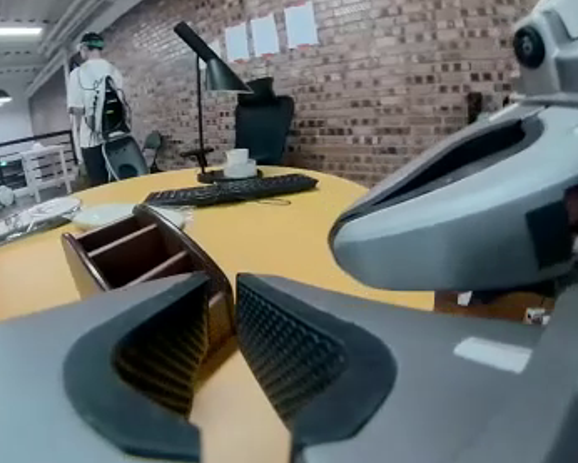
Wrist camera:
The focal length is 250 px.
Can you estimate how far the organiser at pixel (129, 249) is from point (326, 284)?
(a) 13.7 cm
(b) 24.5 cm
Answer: (b)
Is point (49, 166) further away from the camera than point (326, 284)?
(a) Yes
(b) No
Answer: (a)
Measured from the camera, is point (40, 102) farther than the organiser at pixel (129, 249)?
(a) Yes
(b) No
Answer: (a)
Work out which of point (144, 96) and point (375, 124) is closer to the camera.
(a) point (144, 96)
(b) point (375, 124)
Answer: (b)
